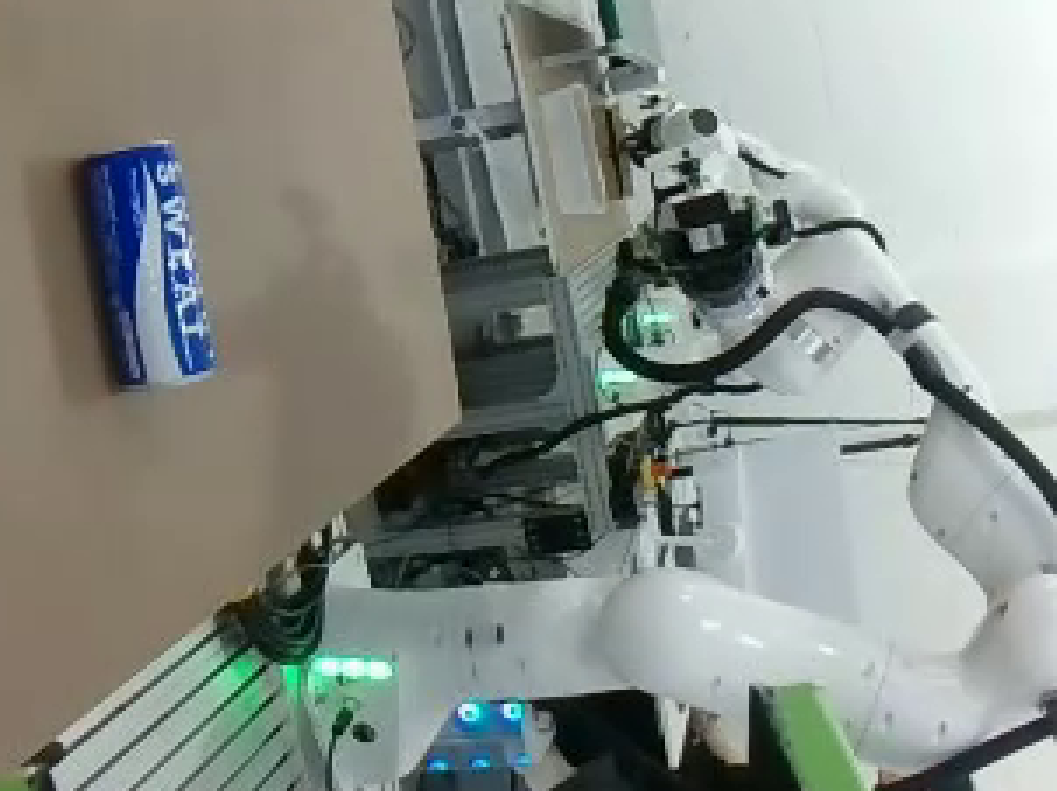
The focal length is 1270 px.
the blue can at pixel (134, 187) major axis length - 131 millimeters
the blue can at pixel (134, 187) width across - 50 millimeters
lens-to-blue can at pixel (134, 187) distance - 664 millimeters
